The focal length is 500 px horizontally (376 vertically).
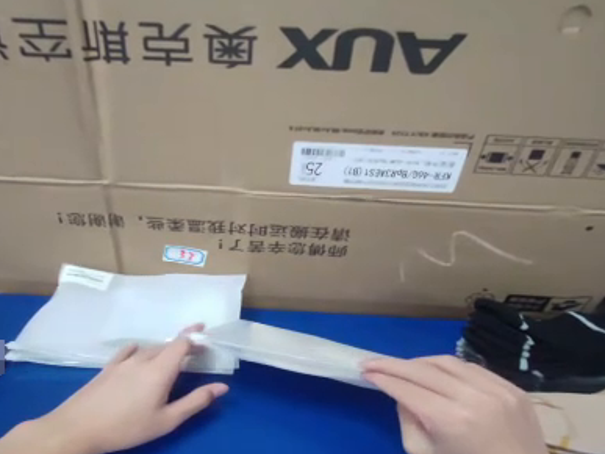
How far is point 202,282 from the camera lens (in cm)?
49.5

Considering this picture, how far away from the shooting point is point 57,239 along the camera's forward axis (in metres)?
0.502

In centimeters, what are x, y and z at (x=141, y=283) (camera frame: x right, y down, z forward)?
(-16.5, 7.5, 49.5)

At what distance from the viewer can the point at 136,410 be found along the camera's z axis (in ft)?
0.992

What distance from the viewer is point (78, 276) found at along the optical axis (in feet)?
1.582

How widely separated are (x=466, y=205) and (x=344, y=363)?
0.234m

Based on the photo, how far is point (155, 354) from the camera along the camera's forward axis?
346mm

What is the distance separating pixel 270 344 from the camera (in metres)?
0.375

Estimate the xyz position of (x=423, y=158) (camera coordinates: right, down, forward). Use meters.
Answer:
(0.100, -0.073, 0.456)

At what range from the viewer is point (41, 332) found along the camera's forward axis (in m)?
0.422

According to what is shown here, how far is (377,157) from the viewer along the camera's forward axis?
45.5cm

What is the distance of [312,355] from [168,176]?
9.91 inches

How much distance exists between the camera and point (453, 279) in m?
0.534

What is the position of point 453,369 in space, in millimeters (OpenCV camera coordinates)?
(89, 110, 289)
